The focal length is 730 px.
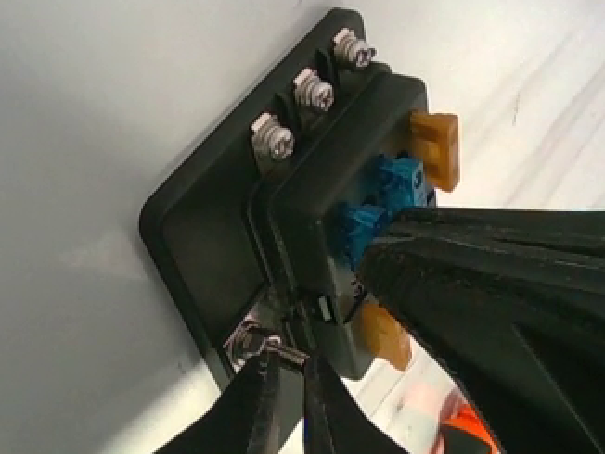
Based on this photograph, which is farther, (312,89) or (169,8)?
(312,89)

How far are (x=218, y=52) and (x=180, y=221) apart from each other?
3.0 centimetres

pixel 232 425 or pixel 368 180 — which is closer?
pixel 232 425

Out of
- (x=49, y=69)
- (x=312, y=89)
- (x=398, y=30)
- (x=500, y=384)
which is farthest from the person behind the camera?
(x=398, y=30)

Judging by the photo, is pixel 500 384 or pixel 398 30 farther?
pixel 398 30

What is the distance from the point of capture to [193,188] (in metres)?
0.13

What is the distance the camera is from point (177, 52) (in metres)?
0.12

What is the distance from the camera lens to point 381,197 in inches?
6.23

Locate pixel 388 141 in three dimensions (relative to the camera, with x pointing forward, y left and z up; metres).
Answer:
(0.154, -0.018, 0.018)

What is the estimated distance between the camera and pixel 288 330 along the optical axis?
0.16 metres

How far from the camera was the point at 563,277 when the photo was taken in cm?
11.5

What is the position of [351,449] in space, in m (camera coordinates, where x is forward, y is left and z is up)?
(0.092, -0.006, -0.029)

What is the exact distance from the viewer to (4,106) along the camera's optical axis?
0.10 metres

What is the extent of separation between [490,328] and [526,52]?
0.591 ft

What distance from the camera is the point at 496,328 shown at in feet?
0.40

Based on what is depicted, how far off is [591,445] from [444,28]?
132mm

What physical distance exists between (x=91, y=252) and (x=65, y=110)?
2.4 centimetres

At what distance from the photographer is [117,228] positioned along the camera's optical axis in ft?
0.39

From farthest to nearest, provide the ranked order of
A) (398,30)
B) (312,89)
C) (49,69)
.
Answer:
(398,30)
(312,89)
(49,69)

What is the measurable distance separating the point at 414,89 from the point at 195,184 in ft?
0.19

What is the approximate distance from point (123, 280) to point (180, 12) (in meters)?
0.04

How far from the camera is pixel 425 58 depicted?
0.661 ft

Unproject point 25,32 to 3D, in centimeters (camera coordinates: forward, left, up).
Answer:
(9.5, 3.6, 2.5)
